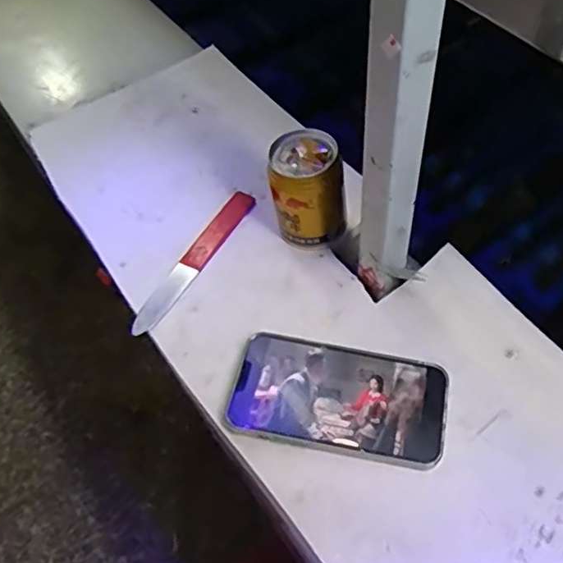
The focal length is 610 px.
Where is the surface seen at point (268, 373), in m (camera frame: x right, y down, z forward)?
(-0.008, 0.070, 0.489)

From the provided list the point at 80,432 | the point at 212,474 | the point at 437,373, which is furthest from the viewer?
the point at 80,432

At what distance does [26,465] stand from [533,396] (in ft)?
3.481

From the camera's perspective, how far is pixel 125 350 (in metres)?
1.361

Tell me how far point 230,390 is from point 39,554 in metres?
0.865

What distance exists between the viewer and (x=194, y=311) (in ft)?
1.758

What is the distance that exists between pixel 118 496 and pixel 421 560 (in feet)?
2.916

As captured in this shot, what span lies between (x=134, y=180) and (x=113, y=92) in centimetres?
14.6

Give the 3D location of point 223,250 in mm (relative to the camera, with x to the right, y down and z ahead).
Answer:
(-52, -30, 571)

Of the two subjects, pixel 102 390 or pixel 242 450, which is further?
pixel 102 390

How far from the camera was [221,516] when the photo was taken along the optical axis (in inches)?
44.92

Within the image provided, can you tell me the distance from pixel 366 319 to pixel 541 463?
0.170 meters

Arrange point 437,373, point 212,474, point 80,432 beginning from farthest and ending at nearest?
point 80,432 > point 212,474 > point 437,373

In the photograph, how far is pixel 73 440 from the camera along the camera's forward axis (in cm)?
127.9

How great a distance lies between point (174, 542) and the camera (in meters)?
1.135

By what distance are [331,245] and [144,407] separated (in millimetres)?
835

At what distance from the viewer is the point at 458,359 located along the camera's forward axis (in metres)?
0.491

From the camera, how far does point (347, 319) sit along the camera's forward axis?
0.516 meters

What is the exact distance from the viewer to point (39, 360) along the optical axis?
136.4cm

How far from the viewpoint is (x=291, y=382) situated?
48.3cm

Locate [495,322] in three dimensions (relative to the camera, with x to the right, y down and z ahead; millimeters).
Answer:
(180, 34, 503)

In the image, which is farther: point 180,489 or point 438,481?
point 180,489

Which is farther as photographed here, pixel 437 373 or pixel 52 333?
pixel 52 333
